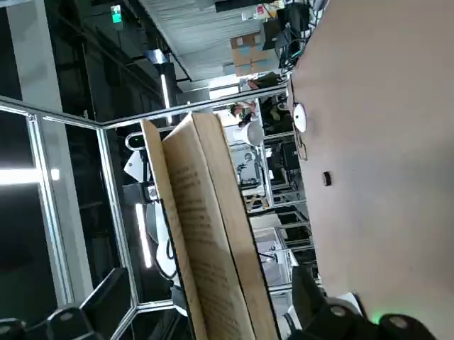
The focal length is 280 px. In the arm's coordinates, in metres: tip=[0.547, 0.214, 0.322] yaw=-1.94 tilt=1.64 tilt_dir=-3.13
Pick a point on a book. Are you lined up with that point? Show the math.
Book: pixel (221, 275)
Spot straight below the gripper: (234, 264)
Offset right in the picture ≈ 0.014 m (measured in the arm's xy plane; from this camera angle, the point appears left of the landing spot)
Offset up in the picture ≈ -0.006 m
Picture right, in the arm's axes = (cos(yaw), sin(yaw)) = (cos(-1.94), sin(-1.94)) = (-0.361, -0.933)
Picture up, in the arm's axes = (-sin(yaw), cos(yaw)) = (0.933, -0.361)
Move = offset right × picture right + offset up × picture up = 0.014 × (-0.361, -0.933) + (-0.006) × (0.933, -0.361) = (-0.011, -0.011) m
Goal = tip + move = (0.547, 0.214) + (-0.011, -0.011) = (0.536, 0.203) m
Distance to move = √((-0.011)² + (-0.011)²) = 0.016 m
Lined up (within 0.02 m)? 0.016 < 0.02, so yes
